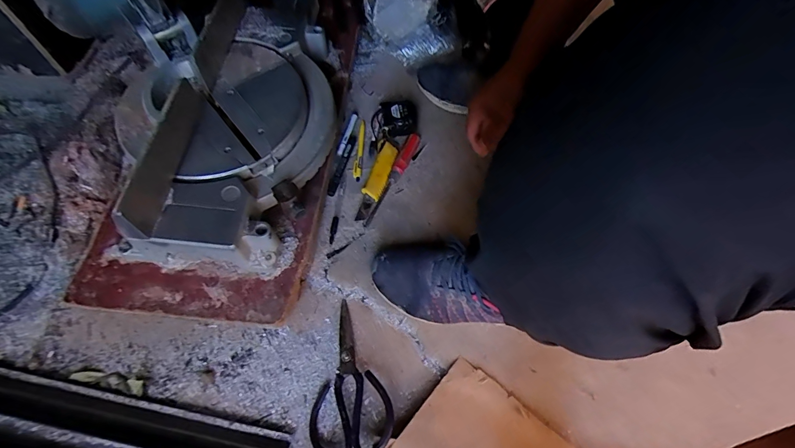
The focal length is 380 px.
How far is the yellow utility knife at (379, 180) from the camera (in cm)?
66.6
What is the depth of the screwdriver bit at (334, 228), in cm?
61.5
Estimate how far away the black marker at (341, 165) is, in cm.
67.4
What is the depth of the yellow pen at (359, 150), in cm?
69.7
